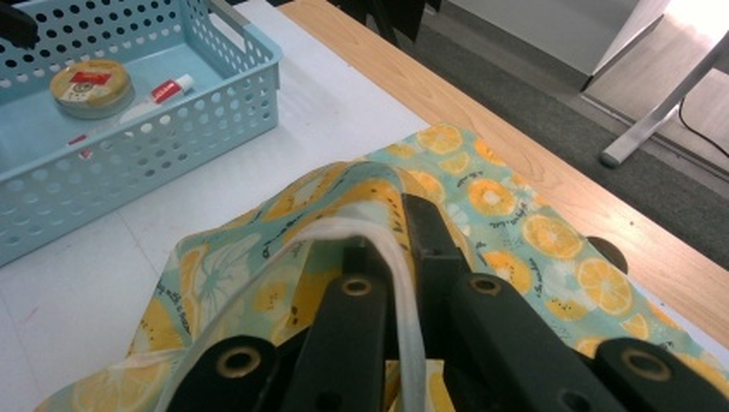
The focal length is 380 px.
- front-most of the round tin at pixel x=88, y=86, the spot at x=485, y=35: the round tin at pixel x=88, y=86
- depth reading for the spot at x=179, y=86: 38.8 cm
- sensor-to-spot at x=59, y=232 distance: 29.6 cm
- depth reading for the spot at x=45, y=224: 28.1 cm
